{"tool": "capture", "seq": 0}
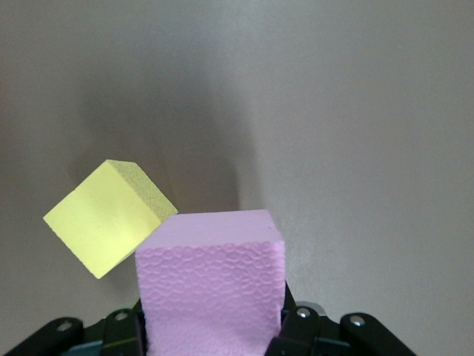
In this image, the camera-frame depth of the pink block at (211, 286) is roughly 4.7 inches.
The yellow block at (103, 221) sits 7.7 inches from the camera.
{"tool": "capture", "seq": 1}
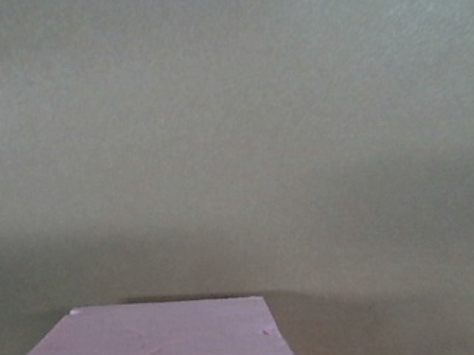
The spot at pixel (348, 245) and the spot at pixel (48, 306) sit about 4.2 inches from each other.
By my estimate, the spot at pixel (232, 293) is 7.5 inches from the camera.
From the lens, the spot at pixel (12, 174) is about 7.4 inches away.
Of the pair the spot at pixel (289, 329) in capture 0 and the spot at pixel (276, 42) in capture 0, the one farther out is the spot at pixel (276, 42) in capture 0.
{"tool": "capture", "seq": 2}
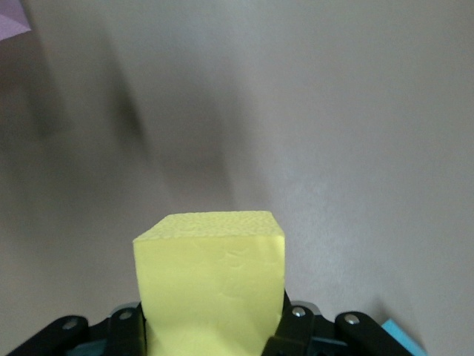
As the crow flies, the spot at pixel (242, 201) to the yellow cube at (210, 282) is 7.6 inches.
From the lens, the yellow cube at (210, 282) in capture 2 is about 4.2 inches away.
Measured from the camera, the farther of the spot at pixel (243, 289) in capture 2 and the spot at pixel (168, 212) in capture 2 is the spot at pixel (168, 212) in capture 2.
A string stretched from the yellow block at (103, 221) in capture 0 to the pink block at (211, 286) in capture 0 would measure 4.5 inches.
